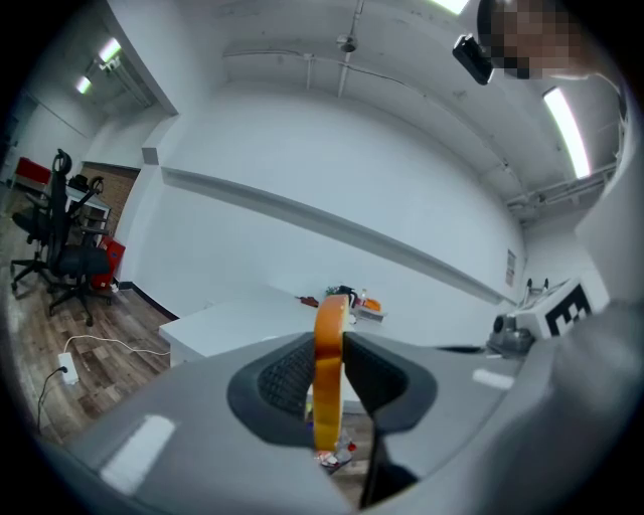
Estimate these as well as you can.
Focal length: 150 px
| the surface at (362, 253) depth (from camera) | 1.277 m |
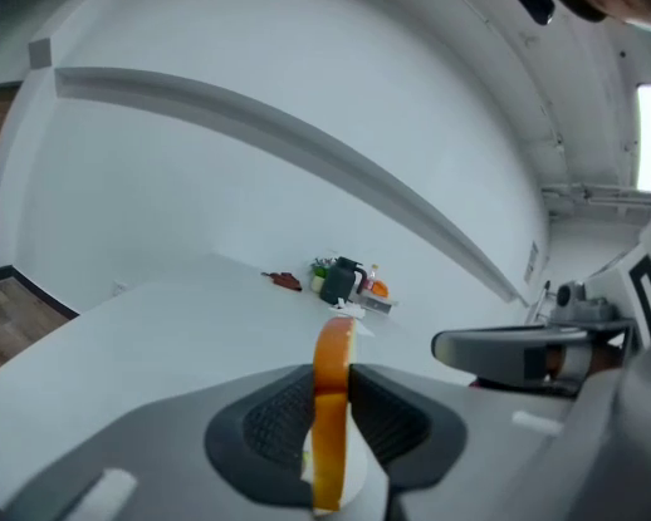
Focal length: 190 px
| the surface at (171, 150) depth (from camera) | 0.667 m |
